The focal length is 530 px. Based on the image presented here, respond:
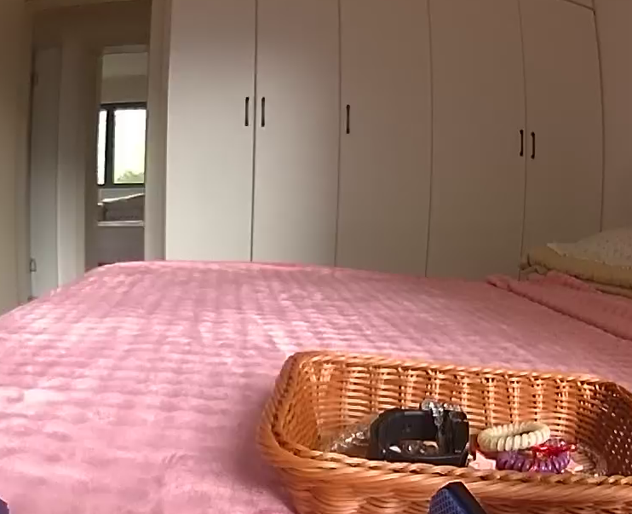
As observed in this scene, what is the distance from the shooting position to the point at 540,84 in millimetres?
2302

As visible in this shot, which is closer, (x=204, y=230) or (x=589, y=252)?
(x=589, y=252)

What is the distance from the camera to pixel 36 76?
3.541 meters

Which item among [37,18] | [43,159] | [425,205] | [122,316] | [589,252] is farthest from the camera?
[43,159]

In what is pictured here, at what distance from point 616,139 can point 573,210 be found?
1.470 ft

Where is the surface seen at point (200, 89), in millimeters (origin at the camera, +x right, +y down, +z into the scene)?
(-454, -710, 2088)

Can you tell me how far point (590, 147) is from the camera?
7.750ft

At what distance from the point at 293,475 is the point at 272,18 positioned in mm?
2193

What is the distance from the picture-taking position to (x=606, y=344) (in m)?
0.834

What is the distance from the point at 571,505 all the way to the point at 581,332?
78.2cm

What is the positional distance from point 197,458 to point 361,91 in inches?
81.25

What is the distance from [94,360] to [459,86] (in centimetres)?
214.7

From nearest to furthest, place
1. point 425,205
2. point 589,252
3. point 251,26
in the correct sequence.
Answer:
point 589,252 → point 251,26 → point 425,205

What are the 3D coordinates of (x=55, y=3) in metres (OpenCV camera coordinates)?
(-1.469, -1.620, 2.653)

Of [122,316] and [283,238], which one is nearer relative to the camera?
[122,316]

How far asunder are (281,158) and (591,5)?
1.921m

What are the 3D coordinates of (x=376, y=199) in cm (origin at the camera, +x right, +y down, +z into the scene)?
(26.4, -24.7, 224.2)

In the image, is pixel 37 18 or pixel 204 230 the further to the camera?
pixel 37 18

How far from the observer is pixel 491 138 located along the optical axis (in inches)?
90.17

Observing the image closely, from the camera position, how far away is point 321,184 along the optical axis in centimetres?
220.3

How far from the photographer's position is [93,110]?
377.8 cm

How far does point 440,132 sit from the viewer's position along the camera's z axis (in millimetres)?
2256

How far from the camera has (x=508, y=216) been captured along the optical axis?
2.331 meters
